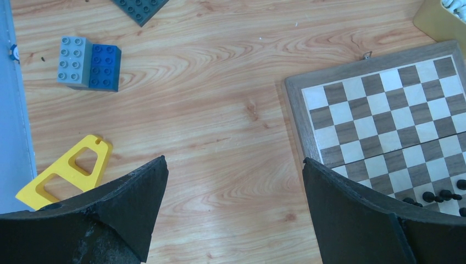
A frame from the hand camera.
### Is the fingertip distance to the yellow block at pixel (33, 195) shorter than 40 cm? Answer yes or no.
yes

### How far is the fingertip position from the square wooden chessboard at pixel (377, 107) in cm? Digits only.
29.9

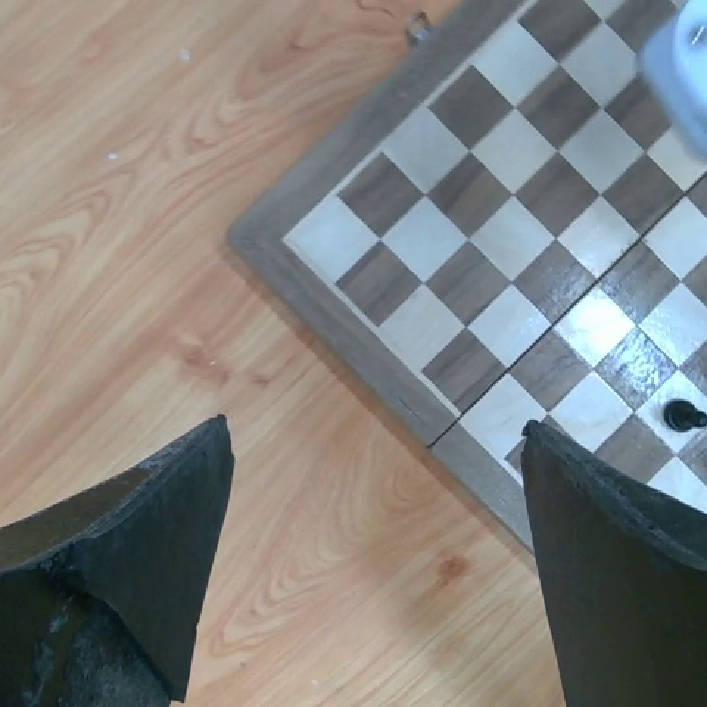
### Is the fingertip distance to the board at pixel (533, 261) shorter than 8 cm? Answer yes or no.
no

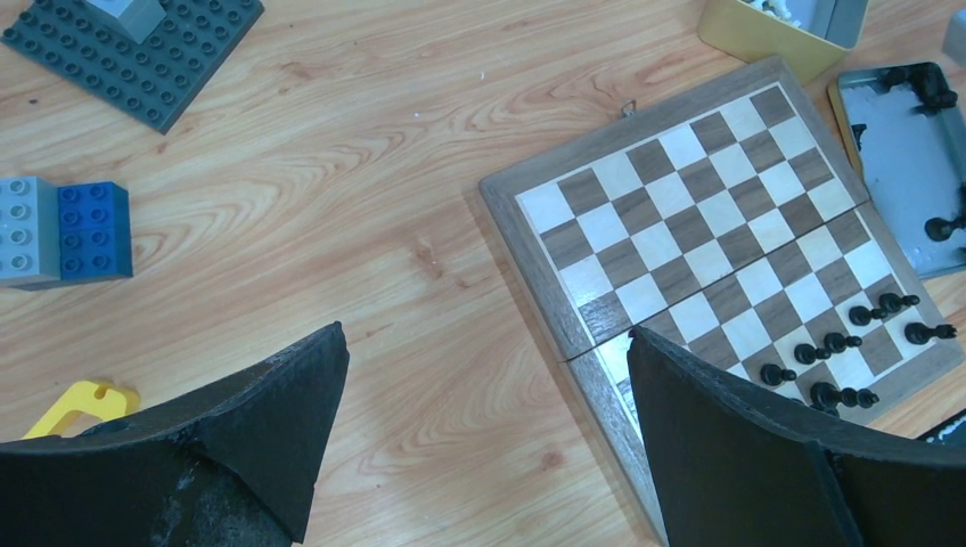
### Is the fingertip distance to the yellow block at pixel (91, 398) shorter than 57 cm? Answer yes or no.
yes

